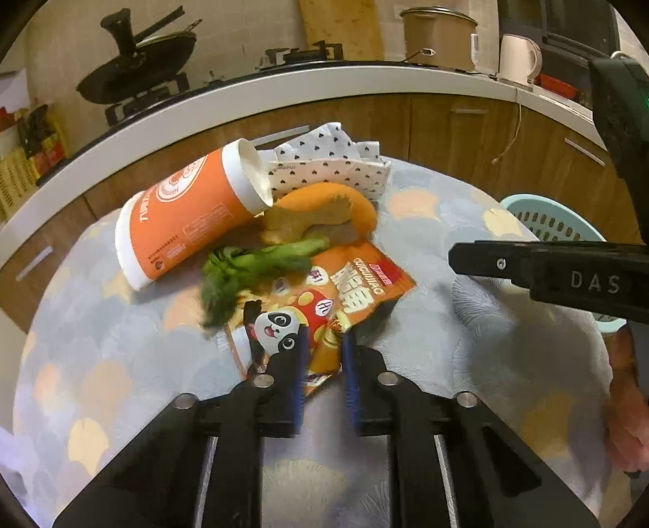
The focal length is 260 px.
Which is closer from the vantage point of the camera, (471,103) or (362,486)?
(362,486)

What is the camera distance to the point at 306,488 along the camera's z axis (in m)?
0.084

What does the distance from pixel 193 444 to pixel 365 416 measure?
51 millimetres

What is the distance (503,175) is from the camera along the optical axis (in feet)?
2.221

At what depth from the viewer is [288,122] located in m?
0.346

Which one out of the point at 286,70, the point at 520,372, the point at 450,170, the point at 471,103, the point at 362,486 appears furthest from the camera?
the point at 450,170

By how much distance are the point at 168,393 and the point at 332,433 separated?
0.096m

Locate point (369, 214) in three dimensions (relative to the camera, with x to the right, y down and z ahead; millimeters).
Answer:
(30, -33, 166)

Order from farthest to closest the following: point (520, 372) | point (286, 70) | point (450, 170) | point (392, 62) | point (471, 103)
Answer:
point (450, 170), point (471, 103), point (392, 62), point (286, 70), point (520, 372)

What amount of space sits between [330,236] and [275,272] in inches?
1.67

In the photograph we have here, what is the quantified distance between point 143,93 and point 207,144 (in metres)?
0.326

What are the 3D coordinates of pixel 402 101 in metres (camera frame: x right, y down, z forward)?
(0.146, -0.306, 0.400)

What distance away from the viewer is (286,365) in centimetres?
8.9

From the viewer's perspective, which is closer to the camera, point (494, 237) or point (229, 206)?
point (229, 206)

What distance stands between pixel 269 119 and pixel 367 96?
17.3 cm

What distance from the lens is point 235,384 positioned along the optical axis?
0.400ft

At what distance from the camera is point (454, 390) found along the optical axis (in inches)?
4.38

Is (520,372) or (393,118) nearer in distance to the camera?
(520,372)

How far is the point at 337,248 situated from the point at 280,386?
0.335 ft

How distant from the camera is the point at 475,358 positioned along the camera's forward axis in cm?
12.1

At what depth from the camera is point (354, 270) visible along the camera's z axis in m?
0.145

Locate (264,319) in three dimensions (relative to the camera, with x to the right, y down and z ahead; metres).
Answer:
(-0.032, 0.029, 0.132)

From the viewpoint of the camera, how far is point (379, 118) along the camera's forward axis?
40.8 centimetres
